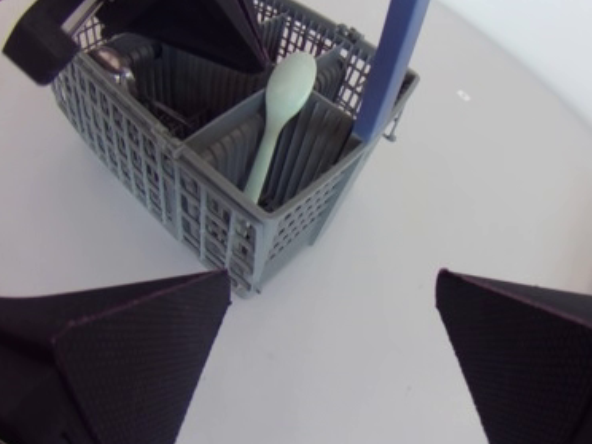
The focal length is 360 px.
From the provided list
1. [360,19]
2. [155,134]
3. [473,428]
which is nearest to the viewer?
[155,134]

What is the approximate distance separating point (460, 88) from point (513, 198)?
181 millimetres

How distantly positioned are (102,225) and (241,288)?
0.117 meters

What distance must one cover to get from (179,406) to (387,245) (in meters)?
0.230

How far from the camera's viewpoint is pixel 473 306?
0.264 ft

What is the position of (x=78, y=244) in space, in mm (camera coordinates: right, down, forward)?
(-159, 20, 230)

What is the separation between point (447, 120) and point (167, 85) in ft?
1.012

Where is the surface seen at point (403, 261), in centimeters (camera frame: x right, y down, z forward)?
(8.5, 3.3, 27.8)

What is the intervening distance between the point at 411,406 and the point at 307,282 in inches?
4.58

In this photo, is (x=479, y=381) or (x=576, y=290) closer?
(x=479, y=381)

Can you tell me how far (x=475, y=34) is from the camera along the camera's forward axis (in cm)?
55.1

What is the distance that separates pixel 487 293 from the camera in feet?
0.241

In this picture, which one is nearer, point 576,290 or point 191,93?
point 191,93

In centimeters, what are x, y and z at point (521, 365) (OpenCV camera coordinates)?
(4.3, 3.0, 5.8)

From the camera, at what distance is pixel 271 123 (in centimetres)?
19.0

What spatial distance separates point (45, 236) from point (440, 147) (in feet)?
1.240

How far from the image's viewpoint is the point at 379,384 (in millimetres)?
225

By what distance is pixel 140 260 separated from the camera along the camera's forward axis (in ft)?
0.778

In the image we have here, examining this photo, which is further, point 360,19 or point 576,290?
point 360,19

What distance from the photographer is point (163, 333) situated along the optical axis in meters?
0.071

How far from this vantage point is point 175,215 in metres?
0.203

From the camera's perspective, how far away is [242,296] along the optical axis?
9.27 inches

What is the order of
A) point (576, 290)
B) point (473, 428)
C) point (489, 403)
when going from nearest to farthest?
point (489, 403) → point (473, 428) → point (576, 290)
